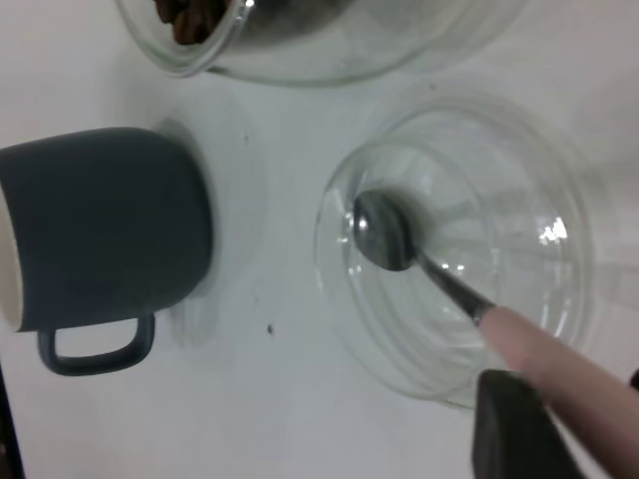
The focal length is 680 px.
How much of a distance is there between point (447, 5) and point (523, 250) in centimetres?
7.1

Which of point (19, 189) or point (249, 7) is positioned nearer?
point (249, 7)

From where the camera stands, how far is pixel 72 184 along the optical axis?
0.287 metres

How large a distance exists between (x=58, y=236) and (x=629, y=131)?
0.706ft

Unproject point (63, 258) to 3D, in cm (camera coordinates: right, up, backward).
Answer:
(-10.5, -0.8, -27.9)

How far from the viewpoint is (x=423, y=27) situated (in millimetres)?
198

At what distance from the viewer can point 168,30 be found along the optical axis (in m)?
0.172

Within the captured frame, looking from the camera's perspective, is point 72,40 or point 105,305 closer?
point 105,305

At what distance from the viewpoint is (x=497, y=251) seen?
19.2 centimetres

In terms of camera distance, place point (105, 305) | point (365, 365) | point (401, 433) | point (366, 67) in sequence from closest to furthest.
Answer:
point (401, 433) → point (366, 67) → point (365, 365) → point (105, 305)

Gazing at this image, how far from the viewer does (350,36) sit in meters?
0.225

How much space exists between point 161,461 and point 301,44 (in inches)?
12.04

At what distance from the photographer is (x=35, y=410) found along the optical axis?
732 mm

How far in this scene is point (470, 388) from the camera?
0.683 feet

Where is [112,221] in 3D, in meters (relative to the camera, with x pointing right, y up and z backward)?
(-0.089, 0.008, -0.291)

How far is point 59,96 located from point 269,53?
11.00 inches

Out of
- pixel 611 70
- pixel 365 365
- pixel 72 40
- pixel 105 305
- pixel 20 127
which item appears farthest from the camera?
pixel 20 127

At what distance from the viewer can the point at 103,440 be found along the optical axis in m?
0.539

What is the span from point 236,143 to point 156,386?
0.645 feet

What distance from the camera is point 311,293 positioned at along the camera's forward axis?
270mm

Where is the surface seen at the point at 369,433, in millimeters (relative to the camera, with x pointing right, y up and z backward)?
(18, -72, -255)

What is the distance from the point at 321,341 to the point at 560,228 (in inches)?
4.74

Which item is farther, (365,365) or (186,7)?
(365,365)
